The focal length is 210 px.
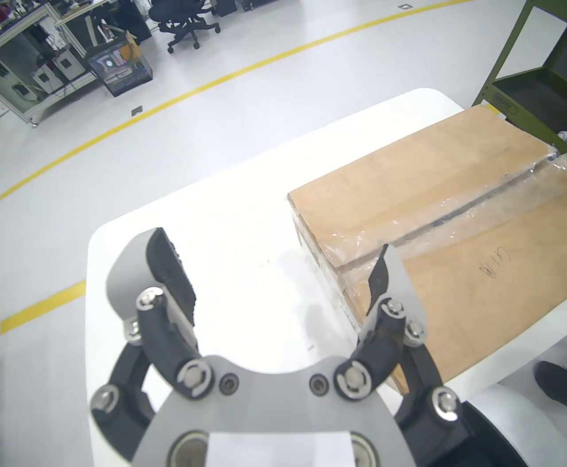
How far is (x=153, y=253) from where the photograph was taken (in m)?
0.088

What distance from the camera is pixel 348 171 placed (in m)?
0.269

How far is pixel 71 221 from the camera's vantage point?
1.421 m

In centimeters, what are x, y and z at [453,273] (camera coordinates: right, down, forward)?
(17.1, 3.6, 19.6)

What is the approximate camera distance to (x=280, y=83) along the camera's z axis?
5.452 ft

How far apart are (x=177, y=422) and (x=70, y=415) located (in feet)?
4.970

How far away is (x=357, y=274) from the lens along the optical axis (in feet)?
0.704

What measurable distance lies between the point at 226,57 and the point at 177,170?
146.0cm

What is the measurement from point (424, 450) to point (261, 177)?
50.1 centimetres

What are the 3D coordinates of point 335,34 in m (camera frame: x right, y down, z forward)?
(0.561, -1.884, 1.853)

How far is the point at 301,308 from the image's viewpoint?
367mm

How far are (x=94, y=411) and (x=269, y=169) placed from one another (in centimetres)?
50.4

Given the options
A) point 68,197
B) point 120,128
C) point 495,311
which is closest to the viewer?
point 495,311

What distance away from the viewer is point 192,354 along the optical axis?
0.066 meters

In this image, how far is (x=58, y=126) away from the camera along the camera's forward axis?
2.105m

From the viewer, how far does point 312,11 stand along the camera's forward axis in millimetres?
2142

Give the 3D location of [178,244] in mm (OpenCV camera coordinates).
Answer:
(-217, 19, 469)

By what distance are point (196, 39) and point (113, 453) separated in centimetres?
323.7

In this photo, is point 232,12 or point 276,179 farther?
point 232,12

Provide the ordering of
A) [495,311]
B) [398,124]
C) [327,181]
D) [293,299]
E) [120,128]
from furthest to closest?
[120,128], [398,124], [293,299], [327,181], [495,311]

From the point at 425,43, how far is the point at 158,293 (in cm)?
255.4

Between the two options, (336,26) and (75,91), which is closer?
(336,26)
